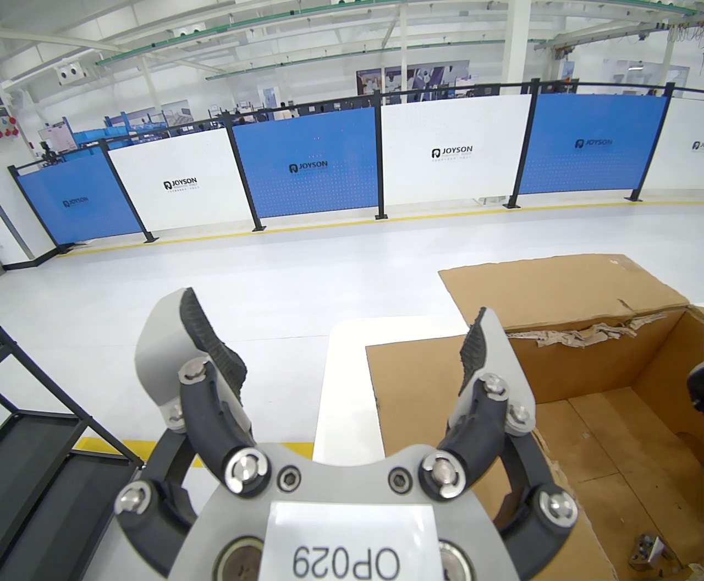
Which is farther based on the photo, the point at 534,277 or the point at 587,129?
the point at 587,129

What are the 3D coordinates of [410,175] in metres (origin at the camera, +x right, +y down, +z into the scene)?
(0.700, -1.258, 2.692)

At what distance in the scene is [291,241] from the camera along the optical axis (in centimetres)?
272.8

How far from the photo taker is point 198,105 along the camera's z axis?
7712mm

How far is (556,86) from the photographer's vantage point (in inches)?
87.75

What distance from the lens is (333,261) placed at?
226.9cm

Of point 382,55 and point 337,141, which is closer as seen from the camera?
point 337,141

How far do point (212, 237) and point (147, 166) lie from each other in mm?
974

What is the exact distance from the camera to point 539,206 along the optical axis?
2880 mm

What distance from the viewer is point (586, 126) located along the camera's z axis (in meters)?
2.328

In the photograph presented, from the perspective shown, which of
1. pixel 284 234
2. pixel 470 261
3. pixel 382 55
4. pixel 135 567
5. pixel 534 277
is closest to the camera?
pixel 534 277

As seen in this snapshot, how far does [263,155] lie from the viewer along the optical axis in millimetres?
2618

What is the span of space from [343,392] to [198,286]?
2.078 metres

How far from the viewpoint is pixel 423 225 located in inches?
107.10

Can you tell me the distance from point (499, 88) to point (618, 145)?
4.576 ft

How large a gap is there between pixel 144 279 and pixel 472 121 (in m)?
3.372

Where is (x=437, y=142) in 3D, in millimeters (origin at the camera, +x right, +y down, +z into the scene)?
(918, -1507, 2500)

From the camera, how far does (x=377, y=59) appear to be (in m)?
7.314

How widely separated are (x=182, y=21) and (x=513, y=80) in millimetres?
8168

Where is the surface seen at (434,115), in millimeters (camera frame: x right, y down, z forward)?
(851, -1689, 2369)

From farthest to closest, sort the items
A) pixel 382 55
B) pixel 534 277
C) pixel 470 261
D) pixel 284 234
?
pixel 382 55
pixel 284 234
pixel 470 261
pixel 534 277

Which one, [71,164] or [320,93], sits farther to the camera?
[320,93]

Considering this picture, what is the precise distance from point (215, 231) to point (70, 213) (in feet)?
6.031
